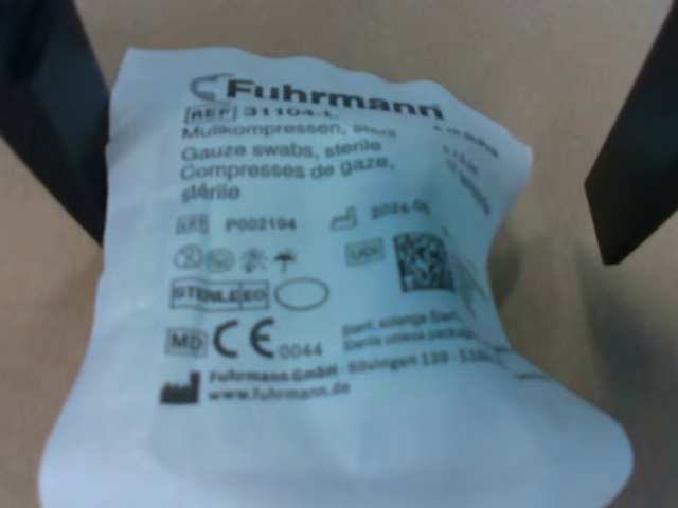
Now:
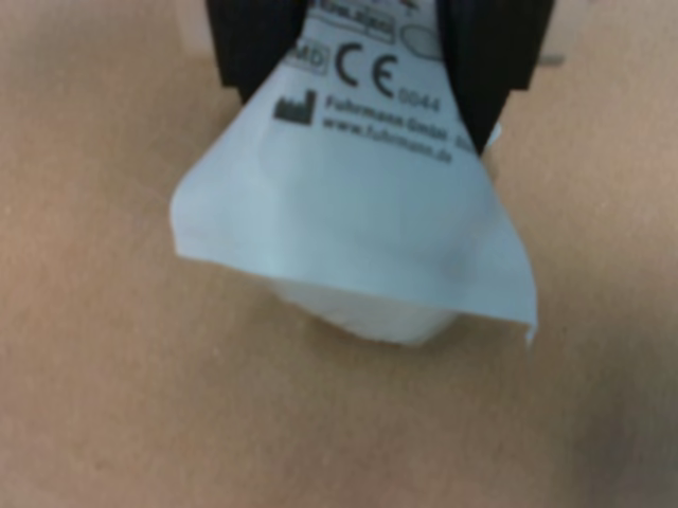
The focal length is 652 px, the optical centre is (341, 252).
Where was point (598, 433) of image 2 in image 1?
out of view
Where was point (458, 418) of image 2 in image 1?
out of view
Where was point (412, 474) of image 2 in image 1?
out of view
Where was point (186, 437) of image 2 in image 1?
out of view
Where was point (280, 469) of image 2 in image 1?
out of view
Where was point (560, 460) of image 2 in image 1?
out of view
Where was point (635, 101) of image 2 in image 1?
hidden
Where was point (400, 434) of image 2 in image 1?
out of view
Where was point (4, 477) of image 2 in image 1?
out of view
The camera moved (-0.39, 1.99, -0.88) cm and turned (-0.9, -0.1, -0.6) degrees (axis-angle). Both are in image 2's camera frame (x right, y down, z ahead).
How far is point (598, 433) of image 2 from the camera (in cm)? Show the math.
In image 1: out of view, so can't triangulate
Depth ≈ 11.3 cm
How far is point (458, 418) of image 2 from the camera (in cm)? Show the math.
In image 1: out of view, so can't triangulate
Depth ≈ 11.1 cm
